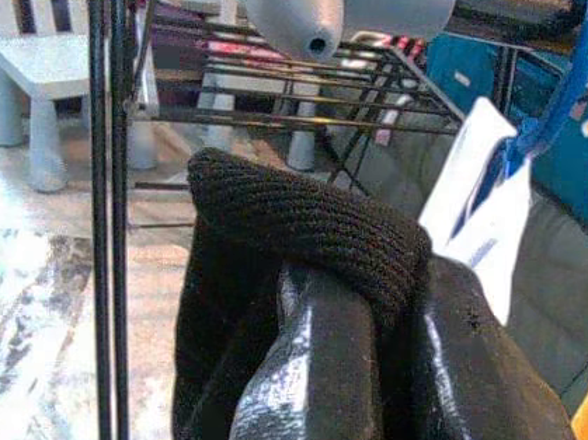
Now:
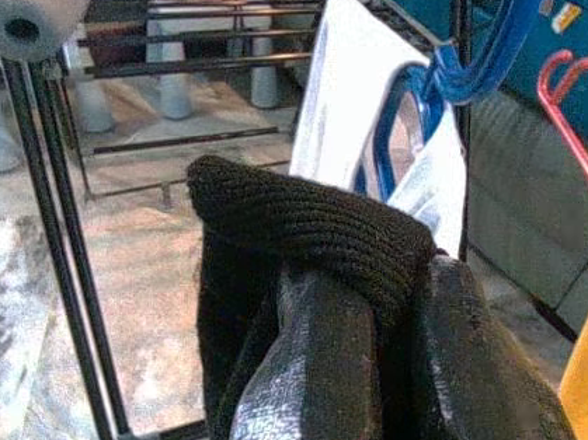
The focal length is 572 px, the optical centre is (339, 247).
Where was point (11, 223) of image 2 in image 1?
[47, 240]
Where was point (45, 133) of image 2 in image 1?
[113, 157]
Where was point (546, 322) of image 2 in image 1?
hidden
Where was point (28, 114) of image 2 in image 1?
[102, 137]
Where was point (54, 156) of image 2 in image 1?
[115, 178]
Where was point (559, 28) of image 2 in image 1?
out of view
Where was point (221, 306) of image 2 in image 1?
on the gripper
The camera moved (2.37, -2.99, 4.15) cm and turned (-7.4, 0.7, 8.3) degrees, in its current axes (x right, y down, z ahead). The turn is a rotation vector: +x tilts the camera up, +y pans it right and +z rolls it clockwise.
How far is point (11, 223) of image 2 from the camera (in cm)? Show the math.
In image 1: (47, 240)
Lens distortion: small
With the camera's turn undone = (47, 240) rotated by (7.4, -0.7, -8.3) degrees = (33, 209)
Shift in x = 33 - 11 = 22 px
Pixels from centre = 33 - 339 = -306 px
Depth = (focal length × move right - pixels from centre × move ahead) / shift = (572 × 2.37 - (-306) × 4.15) / 22 = (1355.64 - (-1269.9)) / 22 = 2625.54 / 22 = 119.3 cm
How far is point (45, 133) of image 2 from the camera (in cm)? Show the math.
In image 1: (113, 157)
Lens distortion: small
With the camera's turn undone = (113, 157) rotated by (7.4, -0.7, -8.3) degrees = (83, 115)
Shift in x = 83 - 45 = 38 px
Pixels from centre = 83 - 339 = -256 px
Depth = (focal length × move right - pixels from centre × move ahead) / shift = (572 × 2.37 - (-256) × 4.15) / 38 = (1355.64 - (-1062.4)) / 38 = 2418.04 / 38 = 63.6 cm
